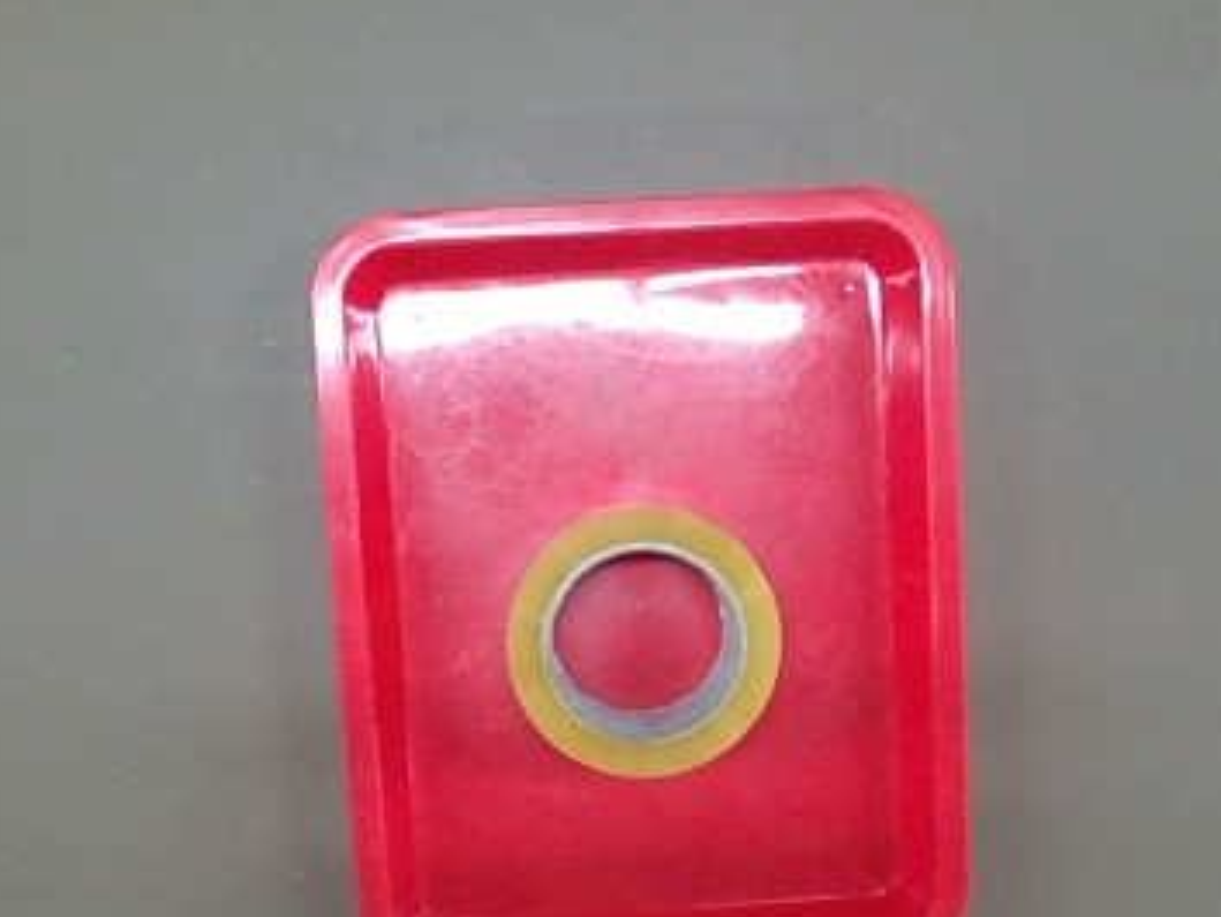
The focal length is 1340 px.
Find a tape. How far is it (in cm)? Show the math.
Pixel: (662, 742)
Opposite edges: (506, 641), (779, 641)
Size in pixels = 779 − 506 = 273 px
Physical size ≈ 11.2 cm
Depth = focal length × physical size / size in pixels = 1340 × 11.2 / 273 = 55.0 cm
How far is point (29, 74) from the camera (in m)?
0.56
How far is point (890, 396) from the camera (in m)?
0.58
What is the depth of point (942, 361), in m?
0.56
